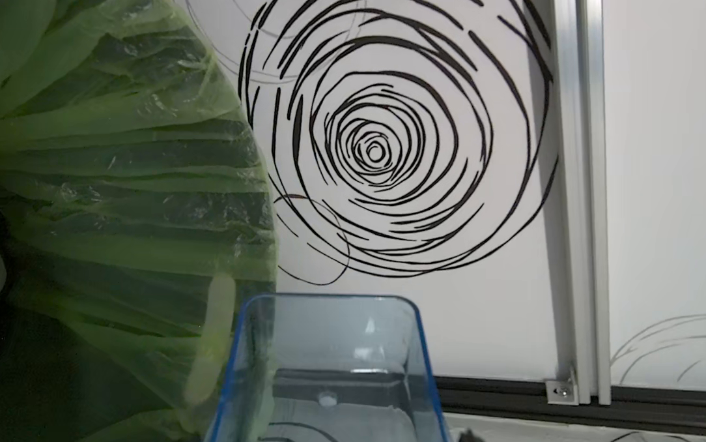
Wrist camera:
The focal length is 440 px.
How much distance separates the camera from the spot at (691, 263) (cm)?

41.1 cm.

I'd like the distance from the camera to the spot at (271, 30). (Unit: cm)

40.2 cm.

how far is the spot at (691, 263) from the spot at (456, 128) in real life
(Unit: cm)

23.8 cm.

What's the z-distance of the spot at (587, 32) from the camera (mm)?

311 mm.

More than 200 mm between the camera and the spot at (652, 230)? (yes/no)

Yes.

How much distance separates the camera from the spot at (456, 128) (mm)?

405 mm.

